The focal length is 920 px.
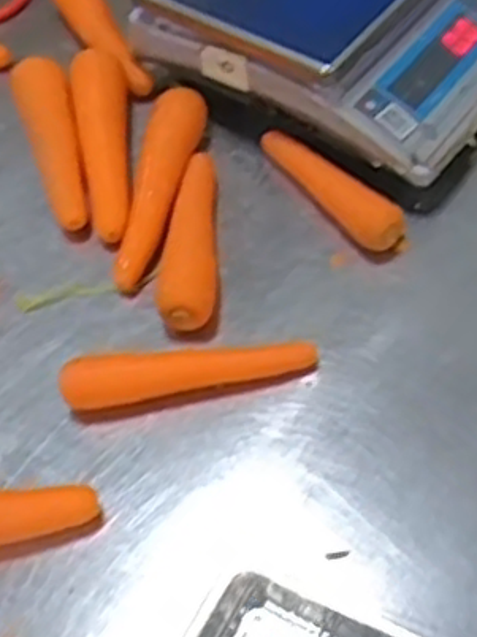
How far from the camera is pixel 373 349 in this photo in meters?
0.68

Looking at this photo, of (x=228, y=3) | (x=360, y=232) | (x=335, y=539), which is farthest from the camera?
(x=228, y=3)

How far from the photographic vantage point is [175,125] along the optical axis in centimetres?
78.0

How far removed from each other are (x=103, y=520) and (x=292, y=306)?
0.707 ft

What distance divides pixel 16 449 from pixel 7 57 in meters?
0.42

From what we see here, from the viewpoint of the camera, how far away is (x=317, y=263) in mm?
739

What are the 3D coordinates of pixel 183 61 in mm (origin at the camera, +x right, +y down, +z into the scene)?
(-49, -227, 815)

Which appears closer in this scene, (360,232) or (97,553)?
(97,553)

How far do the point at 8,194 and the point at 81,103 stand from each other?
102 mm

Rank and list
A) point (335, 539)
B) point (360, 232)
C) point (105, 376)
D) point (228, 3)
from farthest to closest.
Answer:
1. point (228, 3)
2. point (360, 232)
3. point (105, 376)
4. point (335, 539)

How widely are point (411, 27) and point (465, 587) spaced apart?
0.46 metres

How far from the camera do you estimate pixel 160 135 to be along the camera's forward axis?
77.3cm

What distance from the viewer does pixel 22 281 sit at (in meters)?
0.75

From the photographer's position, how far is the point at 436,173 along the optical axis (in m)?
0.72

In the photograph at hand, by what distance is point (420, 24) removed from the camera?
78.6 centimetres

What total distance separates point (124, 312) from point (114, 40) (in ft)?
1.01

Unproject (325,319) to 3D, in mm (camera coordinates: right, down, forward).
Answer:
(66, 1, 699)

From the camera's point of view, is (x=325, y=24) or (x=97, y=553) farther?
(x=325, y=24)

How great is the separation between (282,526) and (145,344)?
0.19 meters

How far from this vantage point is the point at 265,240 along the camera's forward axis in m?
0.75

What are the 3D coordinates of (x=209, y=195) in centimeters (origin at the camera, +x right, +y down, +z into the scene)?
(-2.4, -10.3, 77.6)

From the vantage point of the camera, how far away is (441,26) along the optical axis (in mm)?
795

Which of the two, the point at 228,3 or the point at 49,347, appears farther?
the point at 228,3
